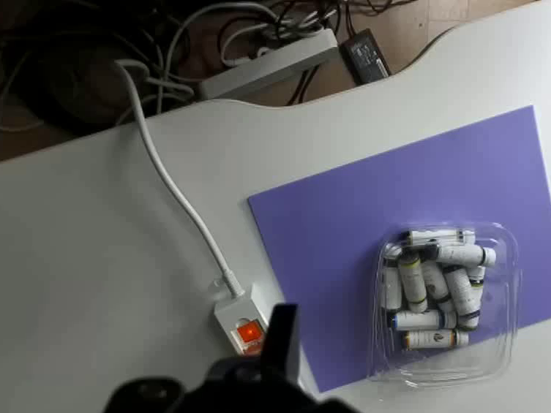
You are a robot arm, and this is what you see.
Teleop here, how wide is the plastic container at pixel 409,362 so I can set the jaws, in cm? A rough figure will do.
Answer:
Measured across, the plastic container at pixel 409,362 comes to 18 centimeters.
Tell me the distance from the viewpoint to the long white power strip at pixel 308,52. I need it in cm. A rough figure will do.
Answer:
The long white power strip at pixel 308,52 has a depth from the camera of 112 centimeters.
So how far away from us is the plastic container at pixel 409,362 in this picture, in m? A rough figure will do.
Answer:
From the lens, the plastic container at pixel 409,362 is about 0.67 meters away.
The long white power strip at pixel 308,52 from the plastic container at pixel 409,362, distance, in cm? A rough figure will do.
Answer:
The Euclidean distance from the long white power strip at pixel 308,52 to the plastic container at pixel 409,362 measures 74 centimeters.
